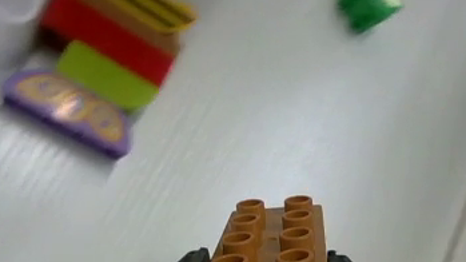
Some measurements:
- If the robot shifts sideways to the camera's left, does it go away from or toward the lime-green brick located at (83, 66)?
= toward
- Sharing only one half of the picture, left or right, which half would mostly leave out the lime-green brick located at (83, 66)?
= right
